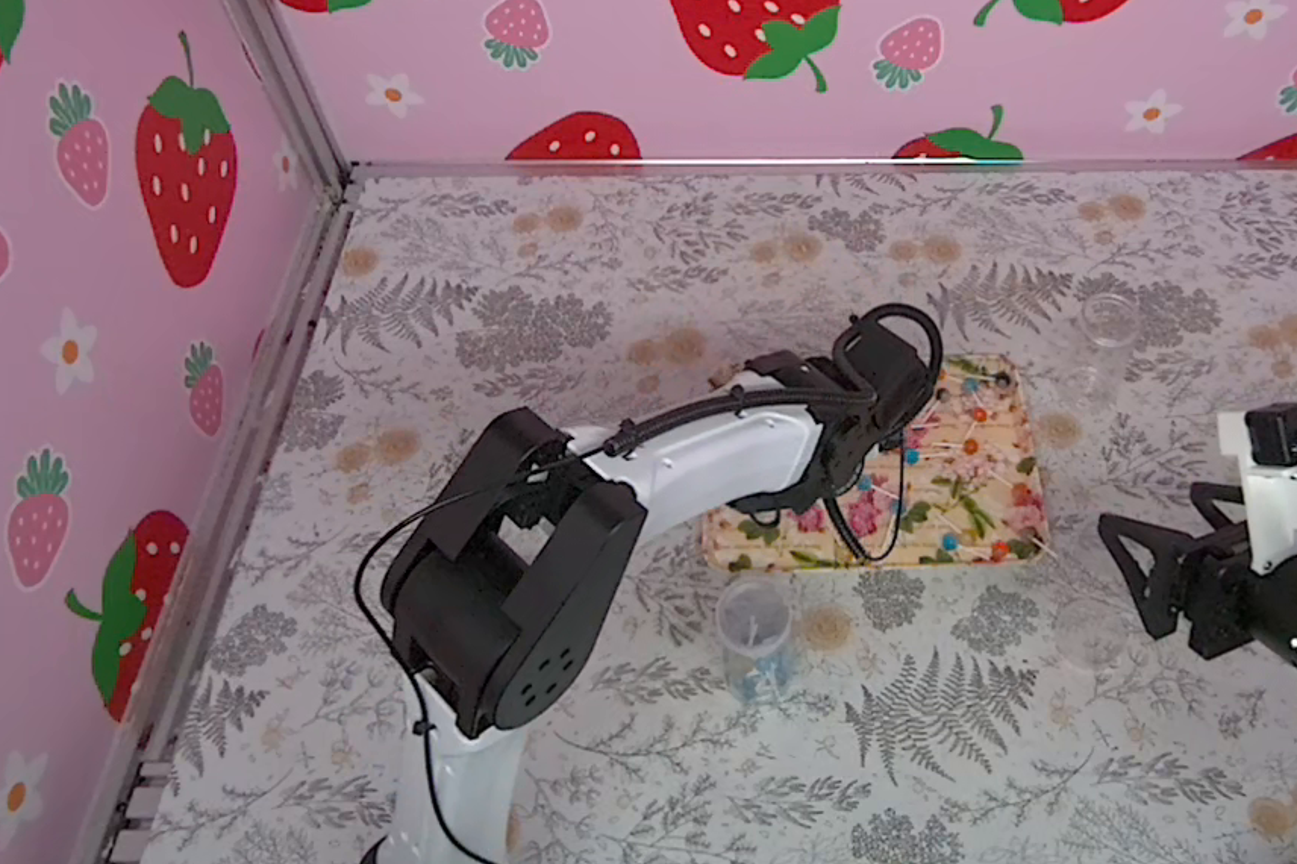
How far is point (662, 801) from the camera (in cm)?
82.6
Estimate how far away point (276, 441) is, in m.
1.034
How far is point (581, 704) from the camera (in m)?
0.876
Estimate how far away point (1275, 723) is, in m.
0.860
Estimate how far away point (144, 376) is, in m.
0.997
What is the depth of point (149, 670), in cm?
92.8
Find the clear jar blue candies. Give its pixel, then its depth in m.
(759, 649), 0.791 m
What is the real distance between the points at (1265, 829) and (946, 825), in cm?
23.4
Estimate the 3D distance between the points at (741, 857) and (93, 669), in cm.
53.0
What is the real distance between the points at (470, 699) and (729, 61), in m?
0.785
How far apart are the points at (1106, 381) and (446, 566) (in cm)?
69.8
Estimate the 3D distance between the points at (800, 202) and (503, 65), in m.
0.347
